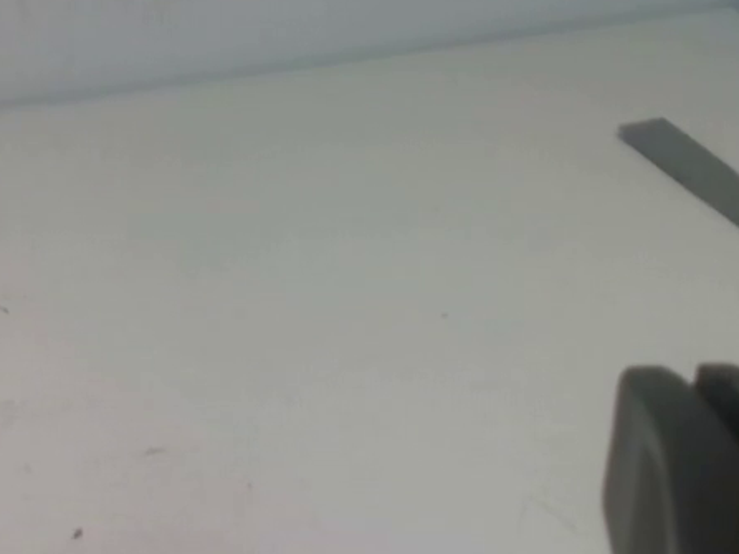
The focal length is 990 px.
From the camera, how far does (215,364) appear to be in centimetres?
41.6

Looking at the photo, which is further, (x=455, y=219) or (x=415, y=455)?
(x=455, y=219)

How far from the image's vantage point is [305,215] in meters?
0.521

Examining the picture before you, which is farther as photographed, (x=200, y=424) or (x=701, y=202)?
(x=701, y=202)

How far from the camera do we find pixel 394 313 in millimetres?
443

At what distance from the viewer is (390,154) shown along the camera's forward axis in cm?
57.7

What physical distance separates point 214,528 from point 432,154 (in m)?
0.296

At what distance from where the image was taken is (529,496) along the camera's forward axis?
13.75 inches

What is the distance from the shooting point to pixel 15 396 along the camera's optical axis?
1.322 feet

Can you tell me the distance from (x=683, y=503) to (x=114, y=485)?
29.9 cm

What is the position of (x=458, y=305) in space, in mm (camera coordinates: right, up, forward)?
(40, -12, 446)

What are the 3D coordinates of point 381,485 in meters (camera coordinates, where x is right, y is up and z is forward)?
(0.004, -0.074, 0.355)

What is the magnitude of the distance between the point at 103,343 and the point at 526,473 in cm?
19.1

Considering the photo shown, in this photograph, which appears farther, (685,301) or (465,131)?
(465,131)

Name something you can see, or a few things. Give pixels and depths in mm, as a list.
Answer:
- grey strip [734, 197]: 511 mm

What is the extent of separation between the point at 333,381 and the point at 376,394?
19 millimetres

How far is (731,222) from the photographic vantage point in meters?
0.494

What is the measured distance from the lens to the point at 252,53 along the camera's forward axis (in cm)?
65.1
